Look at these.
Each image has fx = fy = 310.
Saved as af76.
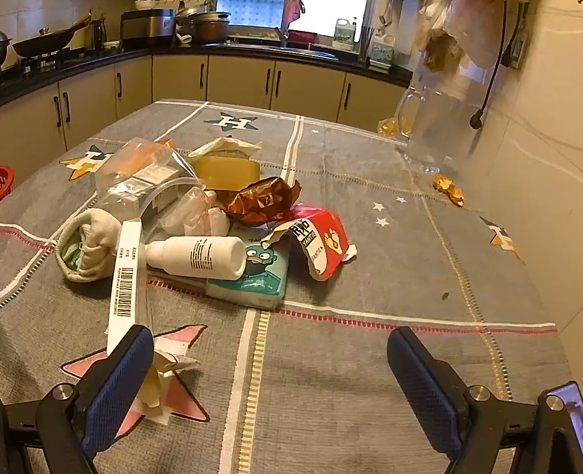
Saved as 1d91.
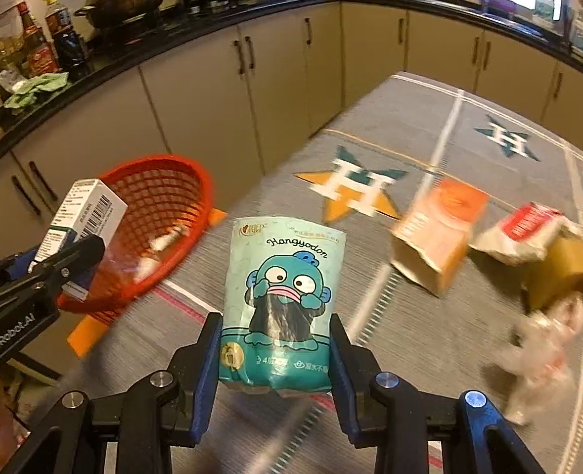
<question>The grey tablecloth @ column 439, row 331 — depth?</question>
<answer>18 cm.</answer>
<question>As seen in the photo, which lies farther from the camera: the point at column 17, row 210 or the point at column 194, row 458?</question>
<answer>The point at column 17, row 210.</answer>
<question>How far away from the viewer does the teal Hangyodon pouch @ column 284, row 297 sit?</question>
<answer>11 cm.</answer>
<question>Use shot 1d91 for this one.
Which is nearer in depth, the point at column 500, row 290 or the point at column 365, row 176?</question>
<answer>The point at column 500, row 290.</answer>
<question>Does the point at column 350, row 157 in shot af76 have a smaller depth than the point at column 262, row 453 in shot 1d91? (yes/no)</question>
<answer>No.</answer>
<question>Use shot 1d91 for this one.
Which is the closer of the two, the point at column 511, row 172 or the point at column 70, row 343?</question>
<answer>The point at column 511, row 172.</answer>
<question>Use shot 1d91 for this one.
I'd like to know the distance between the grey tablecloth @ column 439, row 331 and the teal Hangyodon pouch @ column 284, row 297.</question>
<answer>13 cm.</answer>
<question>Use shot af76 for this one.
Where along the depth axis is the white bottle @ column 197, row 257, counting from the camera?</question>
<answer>20 cm.</answer>
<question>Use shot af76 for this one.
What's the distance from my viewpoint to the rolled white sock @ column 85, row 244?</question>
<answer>18 cm.</answer>
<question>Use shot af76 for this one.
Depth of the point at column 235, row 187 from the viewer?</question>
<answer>27 cm.</answer>
